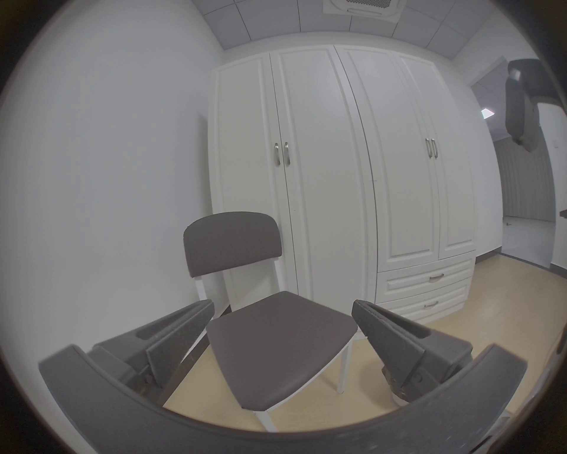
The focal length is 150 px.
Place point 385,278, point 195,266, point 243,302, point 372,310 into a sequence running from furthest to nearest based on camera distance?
point 243,302, point 385,278, point 195,266, point 372,310

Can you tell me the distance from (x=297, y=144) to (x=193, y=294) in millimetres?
996

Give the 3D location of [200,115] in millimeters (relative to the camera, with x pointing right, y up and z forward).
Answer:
(-629, 861, 929)

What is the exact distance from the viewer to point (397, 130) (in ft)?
1.856

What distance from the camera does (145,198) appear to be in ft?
1.767

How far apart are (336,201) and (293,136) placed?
1.181ft

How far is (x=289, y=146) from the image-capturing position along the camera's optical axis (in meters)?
0.659

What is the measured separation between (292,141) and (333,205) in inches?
13.78

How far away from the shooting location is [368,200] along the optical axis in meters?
0.633

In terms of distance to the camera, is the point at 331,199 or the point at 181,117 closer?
the point at 331,199

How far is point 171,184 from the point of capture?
0.702 metres

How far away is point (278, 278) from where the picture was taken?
26.47 inches

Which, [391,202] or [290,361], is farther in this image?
[391,202]

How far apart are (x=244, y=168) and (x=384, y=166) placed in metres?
0.664

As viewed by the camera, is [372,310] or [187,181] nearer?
[372,310]

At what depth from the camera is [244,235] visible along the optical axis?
0.573m

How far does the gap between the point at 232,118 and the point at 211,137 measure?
15.6cm

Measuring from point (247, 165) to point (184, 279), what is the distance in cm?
70.3

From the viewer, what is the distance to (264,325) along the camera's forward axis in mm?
431

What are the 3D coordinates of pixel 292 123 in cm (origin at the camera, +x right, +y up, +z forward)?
(4.6, 49.8, 64.4)

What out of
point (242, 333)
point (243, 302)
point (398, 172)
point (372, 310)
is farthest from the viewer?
point (243, 302)

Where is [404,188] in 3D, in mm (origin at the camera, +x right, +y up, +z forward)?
(583, 186, 597)

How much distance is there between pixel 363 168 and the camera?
0.620 m
